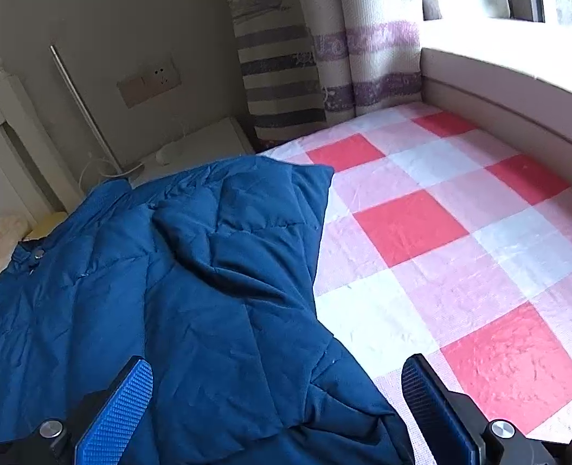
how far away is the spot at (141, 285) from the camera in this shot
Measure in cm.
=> 18.1 cm
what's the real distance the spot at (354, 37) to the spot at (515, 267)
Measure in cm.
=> 27.2 cm
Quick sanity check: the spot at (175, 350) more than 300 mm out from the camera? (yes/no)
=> no
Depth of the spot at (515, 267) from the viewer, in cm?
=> 14.8 cm
